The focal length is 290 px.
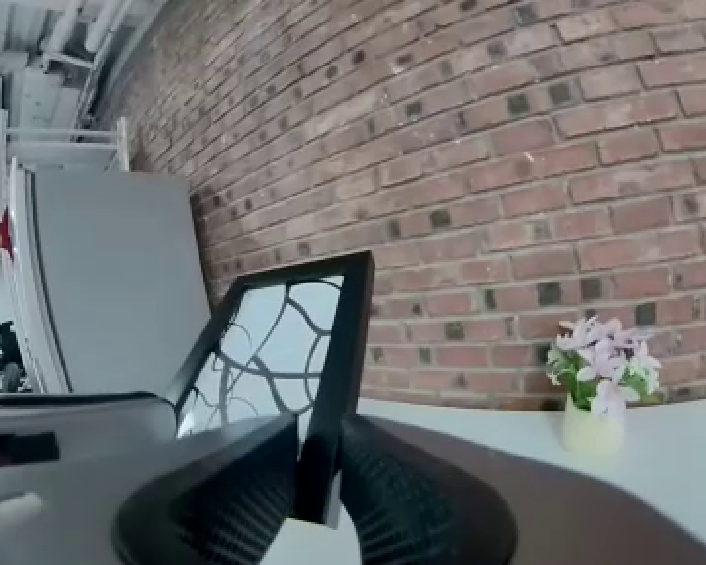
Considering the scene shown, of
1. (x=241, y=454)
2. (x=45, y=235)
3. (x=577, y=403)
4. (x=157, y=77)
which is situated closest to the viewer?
(x=241, y=454)

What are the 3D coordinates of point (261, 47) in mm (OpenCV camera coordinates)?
(-255, -691, 700)

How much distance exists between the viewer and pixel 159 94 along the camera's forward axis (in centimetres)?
100.4

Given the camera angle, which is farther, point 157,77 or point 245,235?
point 157,77

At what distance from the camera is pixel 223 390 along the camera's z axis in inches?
5.45

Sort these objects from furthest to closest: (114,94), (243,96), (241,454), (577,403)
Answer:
(114,94), (243,96), (577,403), (241,454)

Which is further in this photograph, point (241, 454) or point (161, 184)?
point (161, 184)

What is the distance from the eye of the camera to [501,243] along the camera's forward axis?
528mm

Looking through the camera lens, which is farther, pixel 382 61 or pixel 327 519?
pixel 382 61

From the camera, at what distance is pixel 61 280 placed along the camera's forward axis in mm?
530

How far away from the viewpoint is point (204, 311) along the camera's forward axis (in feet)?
2.975

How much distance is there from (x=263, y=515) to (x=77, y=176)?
3.026 feet

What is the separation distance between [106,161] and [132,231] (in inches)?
34.16

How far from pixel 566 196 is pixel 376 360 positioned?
528 millimetres

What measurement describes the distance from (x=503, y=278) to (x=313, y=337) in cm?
49.7

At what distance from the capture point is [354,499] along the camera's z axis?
0.325 ft

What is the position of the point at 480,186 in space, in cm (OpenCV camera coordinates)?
(24.1, -17.8, 52.6)

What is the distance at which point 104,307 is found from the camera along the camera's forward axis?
24.61 inches

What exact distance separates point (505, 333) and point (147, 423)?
1.950ft

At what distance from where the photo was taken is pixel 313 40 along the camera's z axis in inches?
24.33

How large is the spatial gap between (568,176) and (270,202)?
0.695 metres

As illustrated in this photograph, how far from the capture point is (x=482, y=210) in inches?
20.99

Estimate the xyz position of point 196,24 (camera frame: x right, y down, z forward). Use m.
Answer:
(-0.580, -1.004, 0.820)
